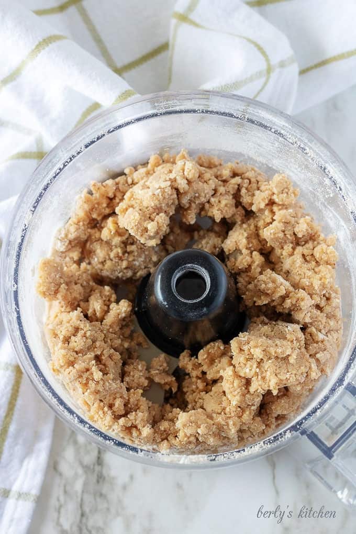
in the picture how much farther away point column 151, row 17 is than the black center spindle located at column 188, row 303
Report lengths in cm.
9.7
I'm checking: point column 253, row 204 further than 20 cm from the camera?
Yes
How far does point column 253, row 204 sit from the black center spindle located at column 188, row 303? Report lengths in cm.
6.6
